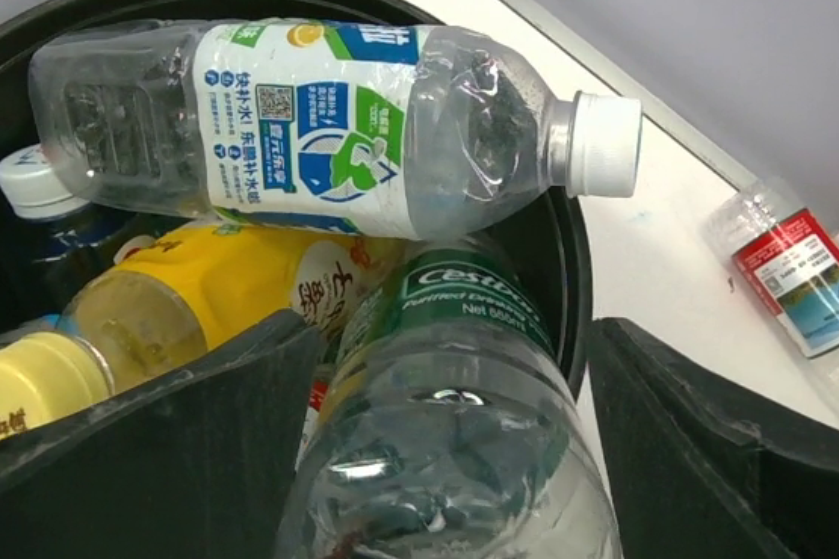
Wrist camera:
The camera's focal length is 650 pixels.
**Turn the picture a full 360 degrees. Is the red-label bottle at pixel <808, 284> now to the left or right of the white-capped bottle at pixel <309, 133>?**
right

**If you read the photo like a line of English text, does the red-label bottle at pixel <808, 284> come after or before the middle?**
after

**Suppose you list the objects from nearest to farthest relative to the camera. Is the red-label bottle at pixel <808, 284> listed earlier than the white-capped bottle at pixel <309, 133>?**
no

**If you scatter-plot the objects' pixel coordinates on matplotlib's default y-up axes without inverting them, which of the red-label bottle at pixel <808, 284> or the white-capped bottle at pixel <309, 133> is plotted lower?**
the white-capped bottle

